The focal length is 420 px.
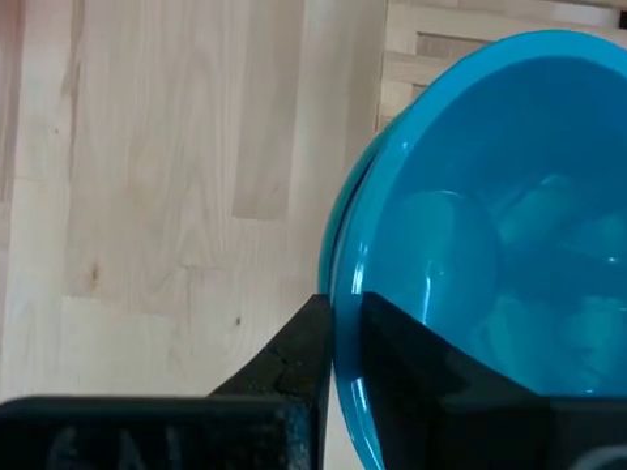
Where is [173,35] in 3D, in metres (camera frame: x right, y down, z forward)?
(-0.123, -0.174, 0.363)

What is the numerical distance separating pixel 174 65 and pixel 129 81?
0.133 ft

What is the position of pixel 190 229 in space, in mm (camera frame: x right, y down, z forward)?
(-109, -5, 367)

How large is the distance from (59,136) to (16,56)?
7.5cm

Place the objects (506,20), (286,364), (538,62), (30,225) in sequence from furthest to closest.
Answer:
1. (30,225)
2. (506,20)
3. (538,62)
4. (286,364)

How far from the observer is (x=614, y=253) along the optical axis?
0.536ft

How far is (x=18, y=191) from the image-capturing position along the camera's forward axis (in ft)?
1.15

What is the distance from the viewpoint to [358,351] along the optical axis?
9.7 centimetres

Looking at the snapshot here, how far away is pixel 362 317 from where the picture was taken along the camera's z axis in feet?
0.32

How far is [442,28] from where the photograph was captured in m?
0.22

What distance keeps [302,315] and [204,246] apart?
29.5cm

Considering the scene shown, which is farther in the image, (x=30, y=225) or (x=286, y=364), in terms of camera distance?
(x=30, y=225)

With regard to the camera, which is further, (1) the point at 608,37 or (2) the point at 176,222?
(2) the point at 176,222

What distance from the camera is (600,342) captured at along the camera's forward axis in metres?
0.16

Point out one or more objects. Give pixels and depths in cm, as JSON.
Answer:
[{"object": "teal-blue bowl", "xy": [534, 235], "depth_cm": 17.0}]

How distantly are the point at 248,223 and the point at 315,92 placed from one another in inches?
5.22

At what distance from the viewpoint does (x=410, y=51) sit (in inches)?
8.54

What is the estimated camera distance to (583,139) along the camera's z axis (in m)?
0.15
